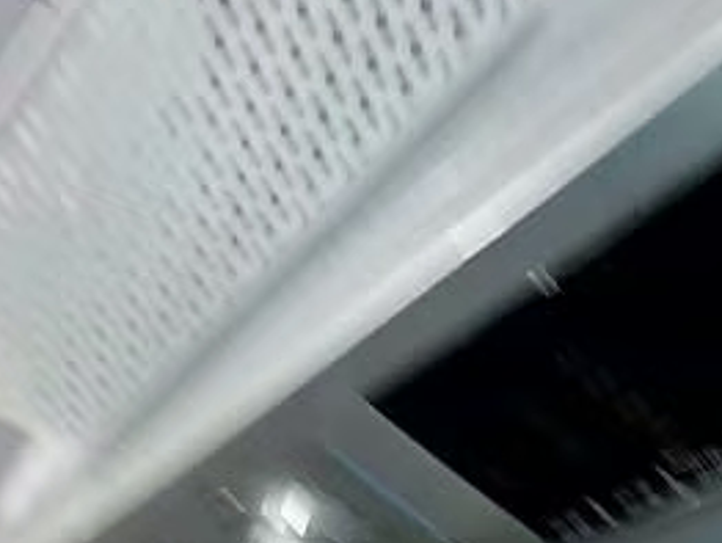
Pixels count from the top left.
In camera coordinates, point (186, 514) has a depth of 39.6 cm.
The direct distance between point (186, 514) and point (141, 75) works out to 19.7 cm.
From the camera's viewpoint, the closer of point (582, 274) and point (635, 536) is point (582, 274).
